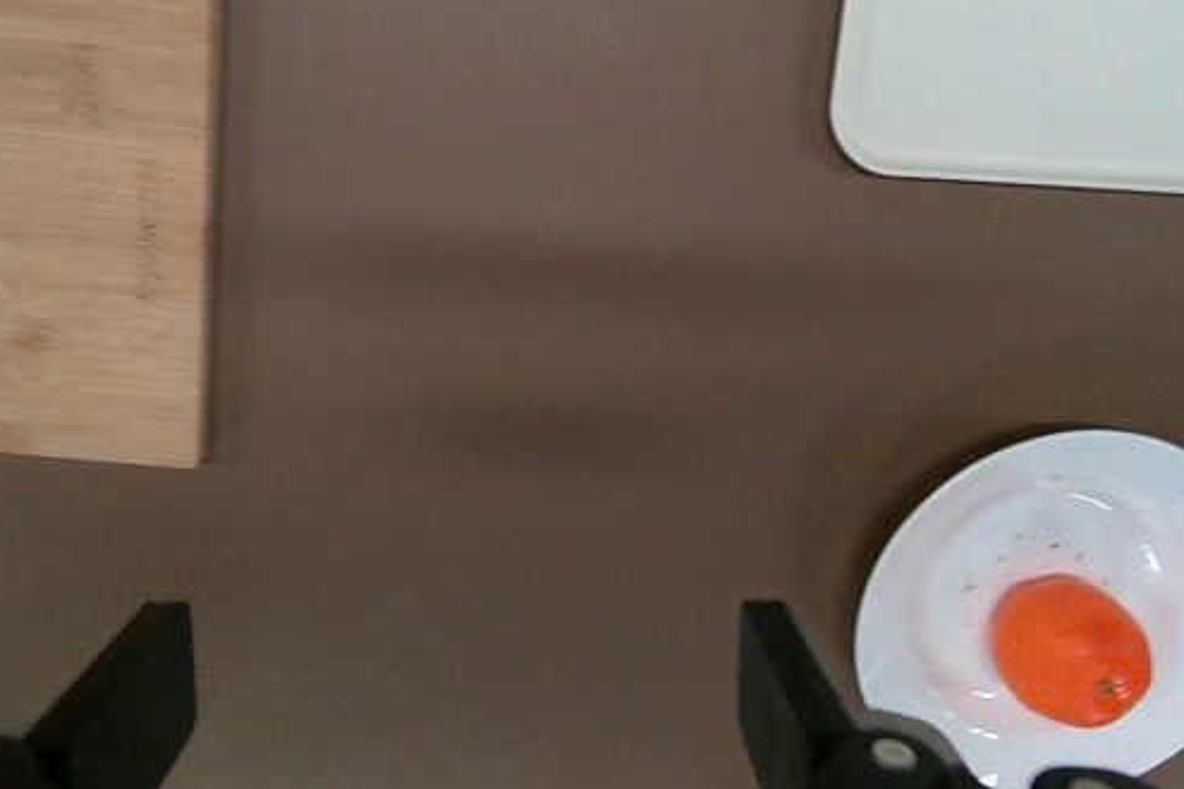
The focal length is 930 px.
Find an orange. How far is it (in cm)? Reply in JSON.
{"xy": [1070, 651], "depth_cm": 46.5}
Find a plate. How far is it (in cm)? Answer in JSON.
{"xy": [1154, 512], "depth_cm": 49.3}
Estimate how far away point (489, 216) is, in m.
0.455
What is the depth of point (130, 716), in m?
0.127
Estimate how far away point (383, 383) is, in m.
0.472
